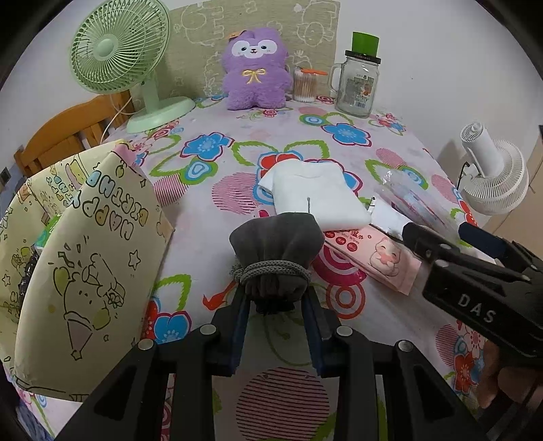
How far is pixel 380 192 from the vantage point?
0.210 meters

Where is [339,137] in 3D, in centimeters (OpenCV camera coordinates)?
(10.2, -15.3, 28.3)

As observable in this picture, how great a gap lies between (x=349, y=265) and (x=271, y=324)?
75 mm

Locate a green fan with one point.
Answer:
(118,51)

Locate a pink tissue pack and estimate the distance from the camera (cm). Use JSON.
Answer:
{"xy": [377, 255], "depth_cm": 15.0}

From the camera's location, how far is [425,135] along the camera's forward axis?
1.567ft

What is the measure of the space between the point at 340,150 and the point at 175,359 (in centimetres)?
28.6

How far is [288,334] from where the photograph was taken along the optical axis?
0.126 m

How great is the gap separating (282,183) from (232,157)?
0.102 metres

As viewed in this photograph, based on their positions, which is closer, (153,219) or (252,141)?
(153,219)

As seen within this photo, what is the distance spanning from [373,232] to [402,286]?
5.1 cm

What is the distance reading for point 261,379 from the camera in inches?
4.24

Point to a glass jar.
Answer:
(357, 84)

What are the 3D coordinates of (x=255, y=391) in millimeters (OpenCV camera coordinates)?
(-11, 95, 103)

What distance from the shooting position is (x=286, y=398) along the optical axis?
0.328 feet

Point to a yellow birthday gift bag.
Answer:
(85, 257)

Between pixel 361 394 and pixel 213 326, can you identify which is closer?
pixel 361 394

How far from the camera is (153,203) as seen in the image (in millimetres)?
135

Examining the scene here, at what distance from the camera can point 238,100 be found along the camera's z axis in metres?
0.334

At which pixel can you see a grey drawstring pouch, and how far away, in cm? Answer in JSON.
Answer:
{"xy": [276, 249], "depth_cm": 11.4}

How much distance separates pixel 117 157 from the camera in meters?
0.090

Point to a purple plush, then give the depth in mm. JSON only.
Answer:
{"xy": [255, 71], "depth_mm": 298}
